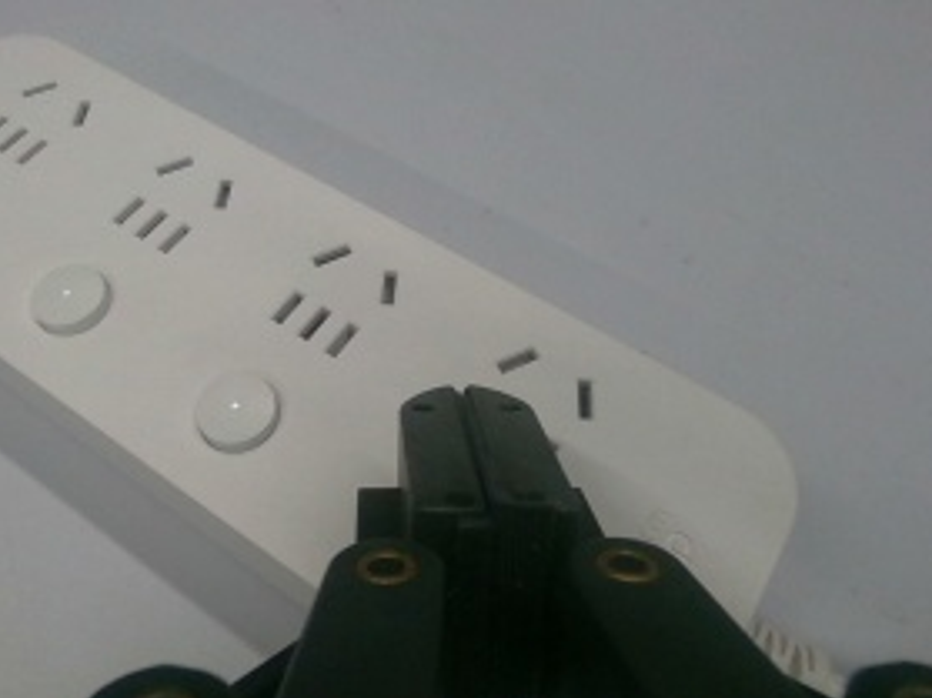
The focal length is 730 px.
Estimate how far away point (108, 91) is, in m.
0.169
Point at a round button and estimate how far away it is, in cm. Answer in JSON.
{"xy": [242, 405], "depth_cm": 12.9}
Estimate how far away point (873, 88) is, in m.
0.205
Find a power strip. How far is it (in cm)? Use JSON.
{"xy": [222, 312], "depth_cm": 14.0}
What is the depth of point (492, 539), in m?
0.076
